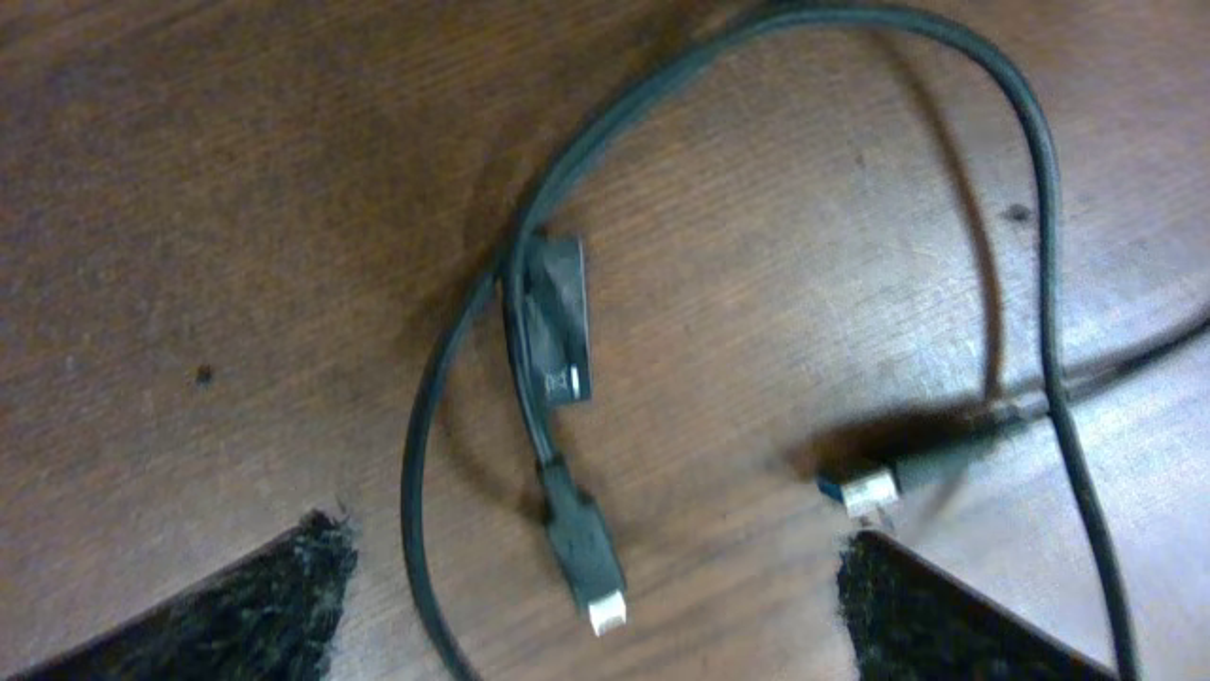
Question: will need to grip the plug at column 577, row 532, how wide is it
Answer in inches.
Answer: 0.5 in

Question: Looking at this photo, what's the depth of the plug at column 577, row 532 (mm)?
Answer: 132 mm

